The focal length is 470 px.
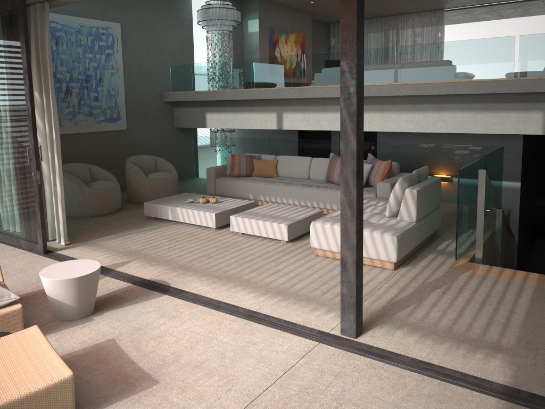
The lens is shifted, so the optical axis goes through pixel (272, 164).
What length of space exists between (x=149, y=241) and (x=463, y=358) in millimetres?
4013

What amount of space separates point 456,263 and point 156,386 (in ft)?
11.0

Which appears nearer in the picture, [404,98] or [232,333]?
[232,333]

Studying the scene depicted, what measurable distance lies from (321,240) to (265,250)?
2.43 feet

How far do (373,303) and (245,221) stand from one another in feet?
7.84

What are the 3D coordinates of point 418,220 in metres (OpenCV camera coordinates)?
(1.62, 0.61, 5.22)

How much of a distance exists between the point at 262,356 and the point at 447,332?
1.39 meters

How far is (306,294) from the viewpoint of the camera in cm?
422

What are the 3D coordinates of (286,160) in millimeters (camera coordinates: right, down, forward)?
(240, -78, 8316)

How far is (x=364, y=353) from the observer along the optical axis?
10.5ft

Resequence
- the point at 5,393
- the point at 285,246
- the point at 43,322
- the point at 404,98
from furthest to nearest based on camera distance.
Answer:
1. the point at 404,98
2. the point at 285,246
3. the point at 43,322
4. the point at 5,393

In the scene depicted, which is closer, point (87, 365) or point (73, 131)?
point (87, 365)

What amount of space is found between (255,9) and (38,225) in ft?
27.0

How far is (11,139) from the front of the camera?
18.5 feet

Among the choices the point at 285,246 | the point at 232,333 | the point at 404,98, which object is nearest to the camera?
the point at 232,333

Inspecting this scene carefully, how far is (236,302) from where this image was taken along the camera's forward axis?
408cm

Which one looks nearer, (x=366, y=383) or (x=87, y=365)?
(x=366, y=383)

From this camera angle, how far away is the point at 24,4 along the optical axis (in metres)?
5.16

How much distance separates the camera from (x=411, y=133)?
359 inches

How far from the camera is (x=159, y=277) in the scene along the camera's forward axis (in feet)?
15.5

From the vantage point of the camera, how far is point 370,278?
15.0 feet

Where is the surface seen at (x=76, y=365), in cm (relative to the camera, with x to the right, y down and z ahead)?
(-133, 135, 319)

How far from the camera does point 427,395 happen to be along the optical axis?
110 inches
